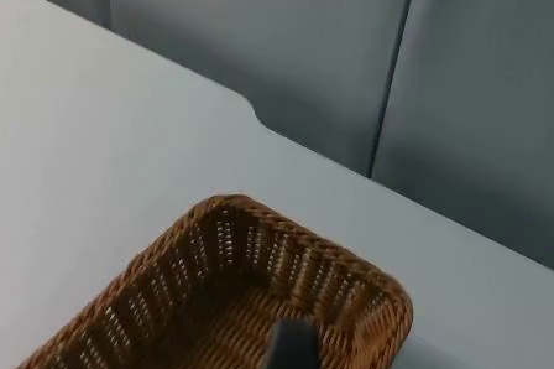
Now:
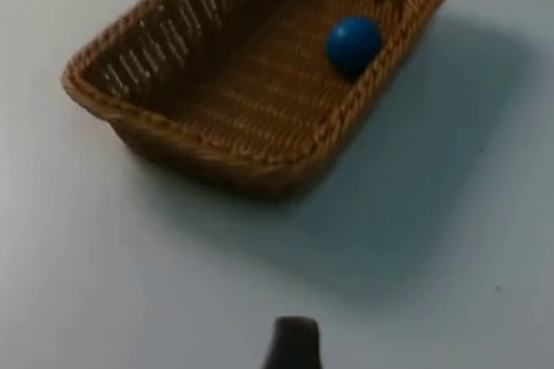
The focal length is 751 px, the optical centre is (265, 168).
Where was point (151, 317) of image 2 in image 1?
out of view
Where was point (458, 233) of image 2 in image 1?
out of view
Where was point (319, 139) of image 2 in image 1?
out of view
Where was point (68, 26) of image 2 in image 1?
out of view
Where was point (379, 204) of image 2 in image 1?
out of view
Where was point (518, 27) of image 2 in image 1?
[473, 368]
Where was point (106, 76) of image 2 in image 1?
out of view
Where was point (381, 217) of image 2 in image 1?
out of view
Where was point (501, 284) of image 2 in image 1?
out of view
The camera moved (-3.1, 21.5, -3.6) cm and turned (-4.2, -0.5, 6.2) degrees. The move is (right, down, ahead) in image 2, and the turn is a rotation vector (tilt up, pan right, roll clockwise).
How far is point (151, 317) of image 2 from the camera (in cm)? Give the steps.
In image 1: out of view, so can't triangulate
Estimated depth ≈ 45.2 cm
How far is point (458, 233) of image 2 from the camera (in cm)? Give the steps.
In image 1: out of view, so can't triangulate
Estimated depth ≈ 49.4 cm
